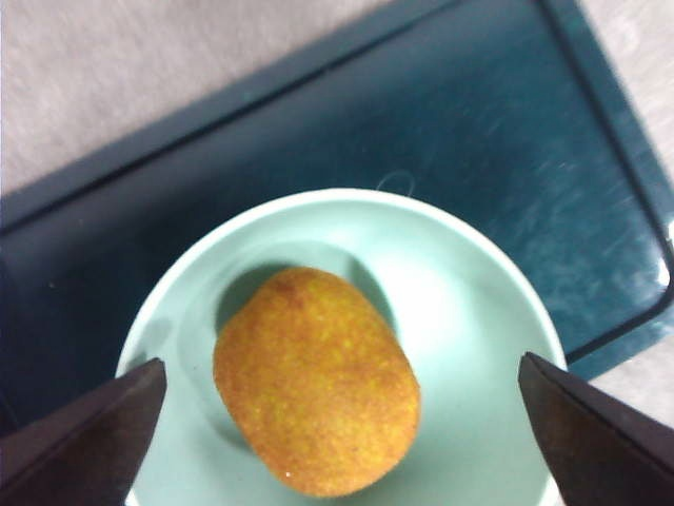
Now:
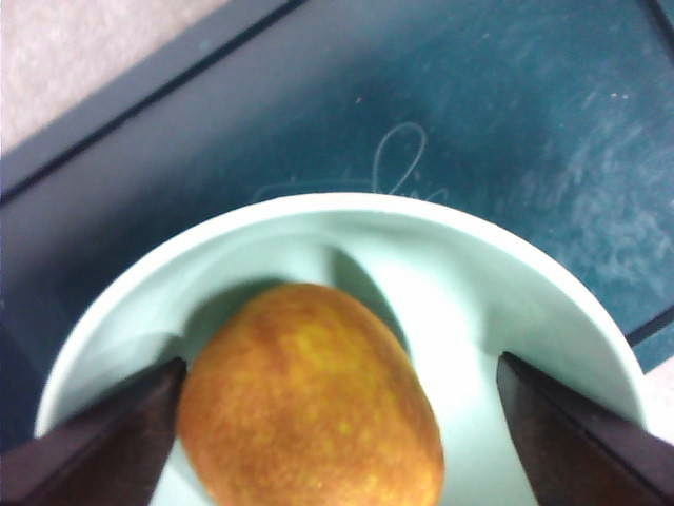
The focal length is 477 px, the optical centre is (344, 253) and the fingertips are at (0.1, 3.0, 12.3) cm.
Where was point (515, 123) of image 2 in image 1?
[485, 180]
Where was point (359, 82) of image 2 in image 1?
[365, 136]
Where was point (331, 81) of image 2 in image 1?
[343, 132]
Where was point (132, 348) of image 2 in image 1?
[177, 325]
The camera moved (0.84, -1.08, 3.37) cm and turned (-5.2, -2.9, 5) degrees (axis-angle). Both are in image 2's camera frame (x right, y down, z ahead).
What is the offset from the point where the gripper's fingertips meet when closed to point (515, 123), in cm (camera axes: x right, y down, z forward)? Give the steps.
Match in image 1: (485, 180)
Lens distortion: small
With the camera's turn undone = (485, 180) rotated by (5.2, 2.9, -5) degrees = (506, 120)
Shift in x = 506 - 515 = -9 px, too small to triangulate
Depth by eye ≈ 15.2 cm
Right of the camera = (x - centre x) × depth / focal length = (515 - 344) × 15.2 / 477 = 5.4 cm
Down from the camera = (y - centre y) × depth / focal length = (123 - 253) × 15.2 / 477 = -4.1 cm
From the fingertips = (right, down, depth) - fingertips = (5.4, -4.1, 15.2) - (0.1, 3.0, 12.3) = (5.3, -7.1, 2.9) cm
Between the fingers? no
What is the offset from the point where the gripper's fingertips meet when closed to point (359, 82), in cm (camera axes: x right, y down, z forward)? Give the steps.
Match in image 1: (365, 136)
Lens distortion: small
With the camera's turn undone = (365, 136) rotated by (5.2, 2.9, -5) degrees = (378, 86)
Shift in x = 378 - 359 = 19 px
Pixels from centre = 378 - 344 = 34 px
Depth = (focal length × move right - pixels from centre × move ahead) / shift = (477 × 0.84 - 34 × 3.37) / 19 = (400.68 - 114.58) / 19 = 286.1 / 19 = 15.1 cm
Right of the camera = (x - centre x) × depth / focal length = (359 - 344) × 15.1 / 477 = 0.5 cm
Down from the camera = (y - centre y) × depth / focal length = (82 - 253) × 15.1 / 477 = -5.4 cm
From the fingertips = (right, down, depth) - fingertips = (0.5, -5.4, 15.1) - (0.1, 3.0, 12.3) = (0.4, -8.4, 2.8) cm
Between the fingers? no
